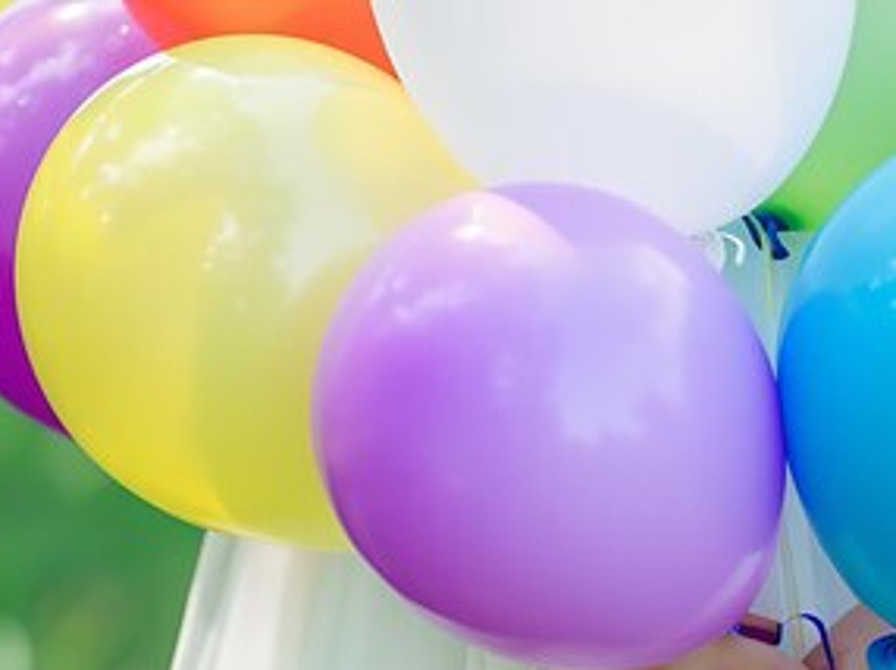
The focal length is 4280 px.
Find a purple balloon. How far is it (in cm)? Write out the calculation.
Location: (556, 430)
Edge pixels: (405, 230), (712, 637)
Apparent size = √((712 - 405)² + (637 - 230)²) = 510 px
Actual size ≈ 19.6 cm
Distance = focal length × actual size / apparent size = 4280 × 19.6 / 510 = 164.5 cm
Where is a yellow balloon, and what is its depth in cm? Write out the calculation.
Location: (217, 270)
Edge pixels: (155, 502), (280, 39)
Apparent size = √((280 - 155)² + (502 - 39)²) = 480 px
Actual size ≈ 19.8 cm
Distance = focal length × actual size / apparent size = 4280 × 19.8 / 480 = 176.6 cm
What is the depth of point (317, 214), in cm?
174.9
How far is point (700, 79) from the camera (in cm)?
171.0
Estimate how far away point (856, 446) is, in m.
1.64
